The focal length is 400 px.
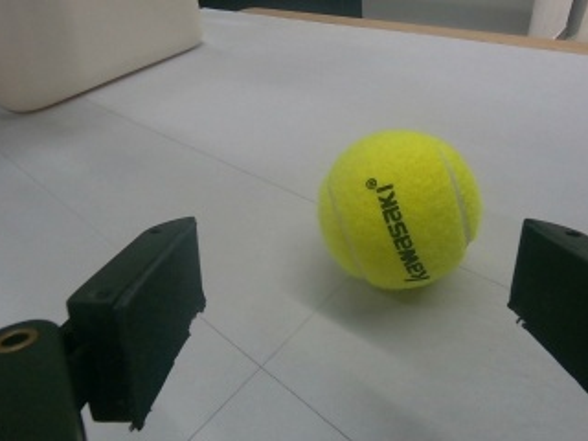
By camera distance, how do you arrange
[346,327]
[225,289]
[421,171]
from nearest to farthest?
[421,171], [346,327], [225,289]

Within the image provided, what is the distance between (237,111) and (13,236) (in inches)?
7.26

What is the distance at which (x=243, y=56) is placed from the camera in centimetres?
45.5

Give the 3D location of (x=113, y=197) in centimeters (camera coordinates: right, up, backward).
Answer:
(-11.8, 1.5, -26.8)

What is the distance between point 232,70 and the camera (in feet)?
1.391

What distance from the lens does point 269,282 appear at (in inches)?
7.58

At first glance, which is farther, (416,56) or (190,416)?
(416,56)

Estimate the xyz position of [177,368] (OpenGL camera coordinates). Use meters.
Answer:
(-0.047, -0.060, -0.164)

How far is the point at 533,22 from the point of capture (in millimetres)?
1430

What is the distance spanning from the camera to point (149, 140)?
32.3 centimetres

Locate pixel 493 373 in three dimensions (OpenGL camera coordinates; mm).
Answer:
(74, -57, -143)

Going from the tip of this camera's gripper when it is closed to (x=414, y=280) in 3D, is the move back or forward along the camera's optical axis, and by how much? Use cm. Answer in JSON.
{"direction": "forward", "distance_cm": 4.0}

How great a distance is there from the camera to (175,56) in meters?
0.483

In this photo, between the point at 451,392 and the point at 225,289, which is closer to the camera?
the point at 451,392

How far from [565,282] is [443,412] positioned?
0.079 metres

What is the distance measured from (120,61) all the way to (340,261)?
37.7 cm

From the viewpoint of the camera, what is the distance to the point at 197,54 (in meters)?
0.482

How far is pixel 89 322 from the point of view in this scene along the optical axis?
0.066 metres

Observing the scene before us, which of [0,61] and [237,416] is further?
[0,61]

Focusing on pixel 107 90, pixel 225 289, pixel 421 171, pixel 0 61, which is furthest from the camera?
pixel 107 90

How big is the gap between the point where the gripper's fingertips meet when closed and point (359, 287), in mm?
76

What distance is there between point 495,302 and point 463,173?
6.0 cm

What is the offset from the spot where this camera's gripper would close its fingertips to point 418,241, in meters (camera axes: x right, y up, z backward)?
(0.028, -0.001, -0.027)

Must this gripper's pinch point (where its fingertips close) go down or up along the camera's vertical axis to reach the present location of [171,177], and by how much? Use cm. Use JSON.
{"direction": "up", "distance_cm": 3.6}

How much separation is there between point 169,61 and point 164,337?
0.457 meters

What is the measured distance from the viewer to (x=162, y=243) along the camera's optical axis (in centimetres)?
8.4

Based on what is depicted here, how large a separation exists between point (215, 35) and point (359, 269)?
47.8 centimetres
